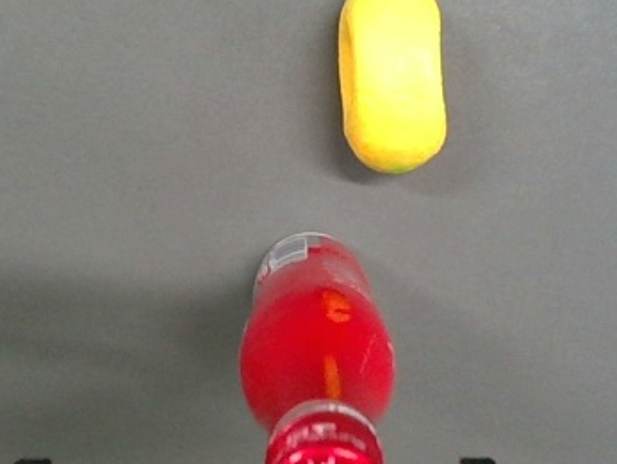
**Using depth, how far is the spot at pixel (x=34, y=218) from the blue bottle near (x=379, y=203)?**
I can't spot any blue bottle.

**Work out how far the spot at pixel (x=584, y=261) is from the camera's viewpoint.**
0.338 meters.

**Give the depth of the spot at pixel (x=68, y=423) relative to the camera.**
0.342 meters.

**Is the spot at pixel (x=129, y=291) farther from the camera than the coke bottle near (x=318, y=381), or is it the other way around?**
The spot at pixel (x=129, y=291).

